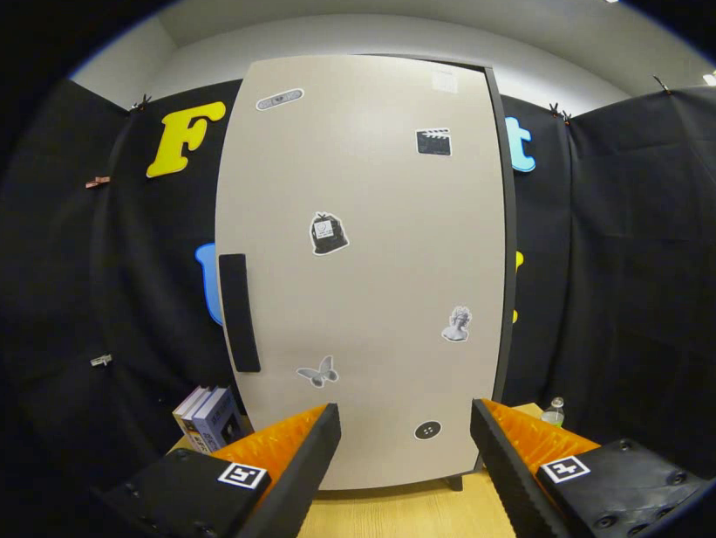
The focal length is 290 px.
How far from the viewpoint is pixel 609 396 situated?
0.553 meters

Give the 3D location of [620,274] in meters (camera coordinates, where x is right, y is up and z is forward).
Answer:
(0.783, -0.004, 0.594)

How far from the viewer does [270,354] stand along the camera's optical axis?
26.6cm

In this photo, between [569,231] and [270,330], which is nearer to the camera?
[270,330]

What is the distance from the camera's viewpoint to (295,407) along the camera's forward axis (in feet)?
0.896

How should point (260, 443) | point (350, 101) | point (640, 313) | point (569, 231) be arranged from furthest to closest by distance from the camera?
1. point (569, 231)
2. point (640, 313)
3. point (350, 101)
4. point (260, 443)

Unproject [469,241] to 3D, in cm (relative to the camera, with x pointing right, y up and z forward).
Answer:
(11.5, 3.4, 28.0)

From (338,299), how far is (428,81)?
0.299 m

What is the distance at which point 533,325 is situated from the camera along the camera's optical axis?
0.791m

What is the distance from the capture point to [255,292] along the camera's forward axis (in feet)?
0.853

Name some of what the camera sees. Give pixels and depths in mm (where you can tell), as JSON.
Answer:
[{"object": "small clear bottle", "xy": [554, 410]}, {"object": "wooden table", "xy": [397, 527]}, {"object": "tall beige shoe cabinet", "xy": [371, 248], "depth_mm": 269}, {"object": "dark vertical handle", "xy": [239, 312]}]

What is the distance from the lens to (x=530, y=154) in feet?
2.466

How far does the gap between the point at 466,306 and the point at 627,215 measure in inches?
30.55

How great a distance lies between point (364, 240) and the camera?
0.267m

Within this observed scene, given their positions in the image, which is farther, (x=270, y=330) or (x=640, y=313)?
(x=640, y=313)

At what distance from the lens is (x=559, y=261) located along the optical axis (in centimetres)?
77.6

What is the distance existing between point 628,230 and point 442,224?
0.773 m

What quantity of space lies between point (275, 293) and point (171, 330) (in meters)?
0.613
